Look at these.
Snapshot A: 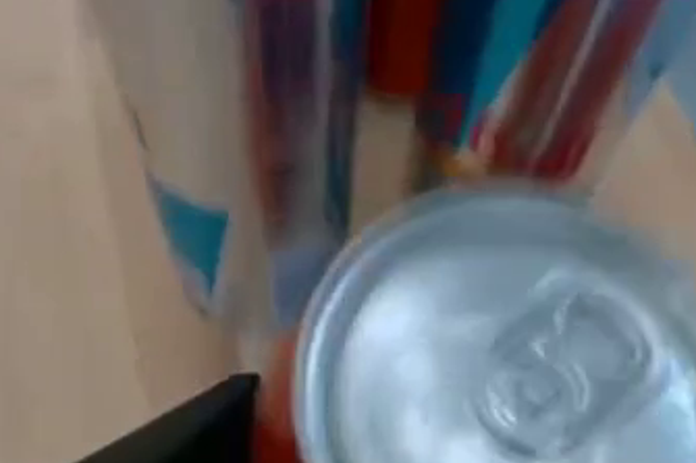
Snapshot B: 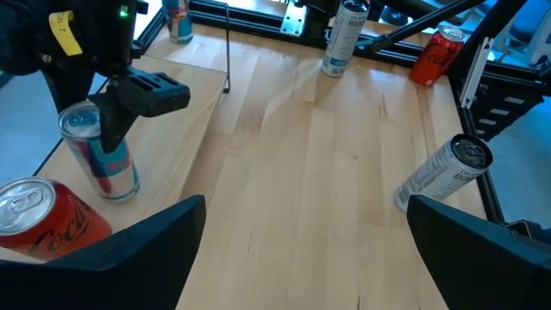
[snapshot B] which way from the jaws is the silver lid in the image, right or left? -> Left.
